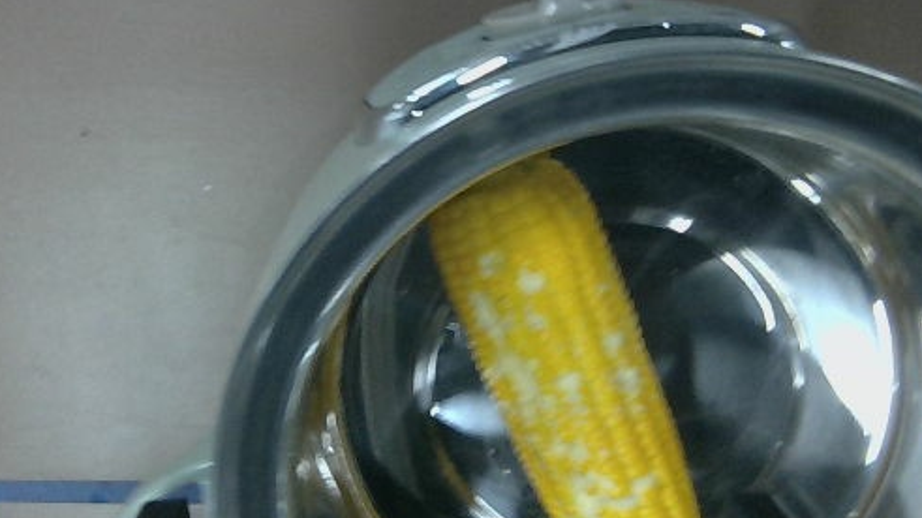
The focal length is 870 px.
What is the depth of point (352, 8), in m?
0.327
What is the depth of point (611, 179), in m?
0.293
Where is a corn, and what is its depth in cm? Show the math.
Location: (534, 286)
Opposite edges: (513, 443), (659, 387)
Apparent size = √((659 − 513)² + (443 − 387)²) = 156 px
Actual size ≈ 4.7 cm
Distance = focal length × actual size ÷ apparent size = 870 × 4.7 ÷ 156 = 26.2 cm
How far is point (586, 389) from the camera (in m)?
0.254
